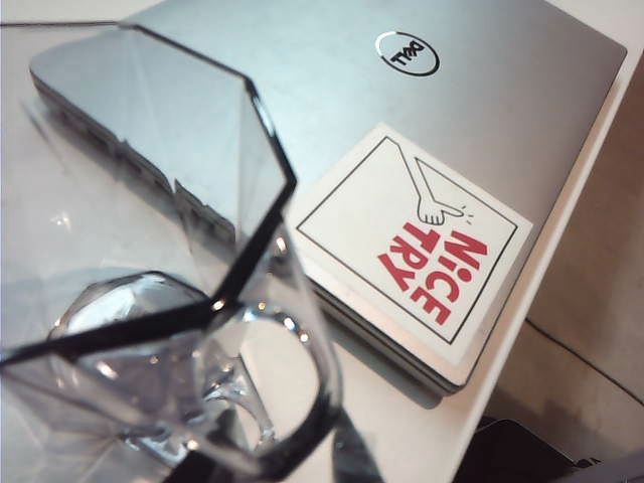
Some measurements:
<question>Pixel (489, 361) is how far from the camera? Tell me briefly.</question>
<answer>Approximately 0.188 metres.</answer>
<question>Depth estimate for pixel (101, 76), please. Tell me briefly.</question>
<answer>Close to 0.209 metres.</answer>
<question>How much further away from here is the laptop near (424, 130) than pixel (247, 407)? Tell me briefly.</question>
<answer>About 0.078 metres further away.</answer>
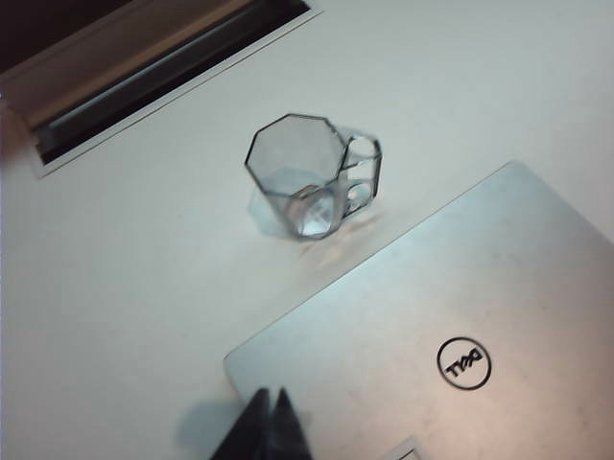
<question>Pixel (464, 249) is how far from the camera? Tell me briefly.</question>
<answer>Approximately 0.376 metres.</answer>
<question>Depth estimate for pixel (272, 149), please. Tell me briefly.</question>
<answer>Close to 0.374 metres.</answer>
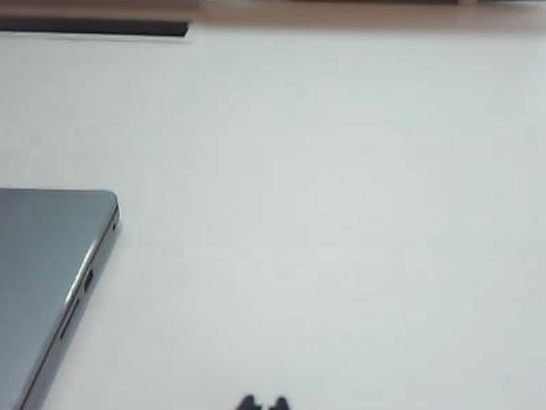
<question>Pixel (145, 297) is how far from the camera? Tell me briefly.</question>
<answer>Approximately 0.330 metres.</answer>
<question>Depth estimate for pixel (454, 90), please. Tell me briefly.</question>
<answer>Close to 0.554 metres.</answer>
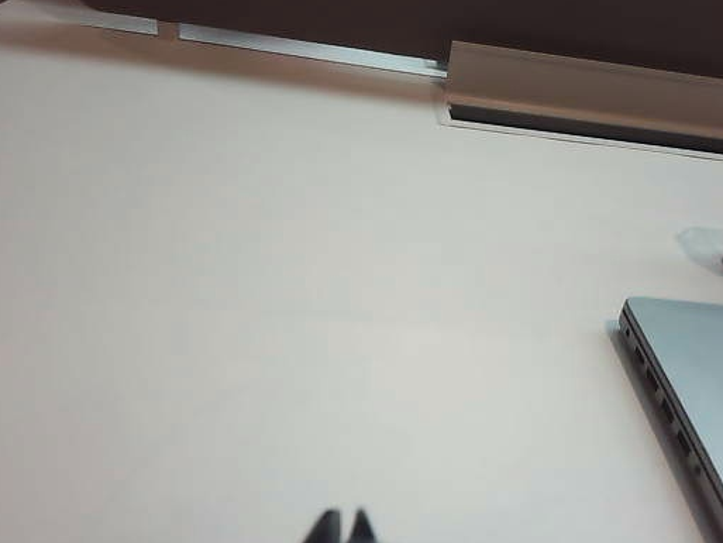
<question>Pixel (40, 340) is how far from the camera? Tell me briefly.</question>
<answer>Approximately 0.328 metres.</answer>
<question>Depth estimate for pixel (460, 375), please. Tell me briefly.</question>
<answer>Close to 0.336 metres.</answer>
